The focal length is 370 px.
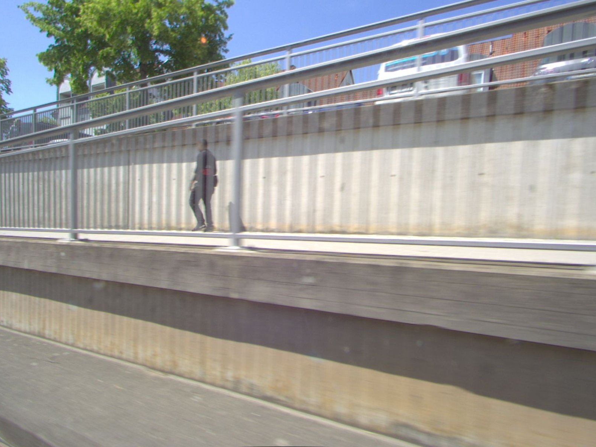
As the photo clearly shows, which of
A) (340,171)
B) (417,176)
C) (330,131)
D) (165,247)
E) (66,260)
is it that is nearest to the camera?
(330,131)

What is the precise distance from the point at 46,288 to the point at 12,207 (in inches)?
58.6

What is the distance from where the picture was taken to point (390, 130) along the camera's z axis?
2390 mm

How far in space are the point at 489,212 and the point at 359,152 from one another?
2151 mm

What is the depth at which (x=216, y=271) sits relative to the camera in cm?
287

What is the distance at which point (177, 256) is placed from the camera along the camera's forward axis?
3.09 meters

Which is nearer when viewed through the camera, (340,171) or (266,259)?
(266,259)

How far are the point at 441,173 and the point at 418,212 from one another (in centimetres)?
66

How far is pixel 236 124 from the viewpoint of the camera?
2.94 meters

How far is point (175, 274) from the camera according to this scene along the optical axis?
3.10 metres

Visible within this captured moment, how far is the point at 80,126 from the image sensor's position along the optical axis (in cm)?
401

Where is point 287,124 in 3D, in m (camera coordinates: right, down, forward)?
(-0.08, -0.70, 2.74)

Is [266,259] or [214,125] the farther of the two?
[214,125]

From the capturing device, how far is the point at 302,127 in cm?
266

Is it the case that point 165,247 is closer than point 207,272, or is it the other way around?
point 207,272

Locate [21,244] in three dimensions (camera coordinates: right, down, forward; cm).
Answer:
(-348, 25, 445)

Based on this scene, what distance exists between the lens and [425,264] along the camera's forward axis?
2233mm

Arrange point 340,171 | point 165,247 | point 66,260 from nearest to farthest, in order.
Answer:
point 165,247, point 66,260, point 340,171

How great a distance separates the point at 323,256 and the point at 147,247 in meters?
1.72

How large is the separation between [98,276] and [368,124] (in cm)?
301

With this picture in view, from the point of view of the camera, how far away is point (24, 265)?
4425 millimetres

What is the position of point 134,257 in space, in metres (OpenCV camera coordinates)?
(-1.54, 0.31, 3.37)

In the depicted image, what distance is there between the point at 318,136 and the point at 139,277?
2.07 m
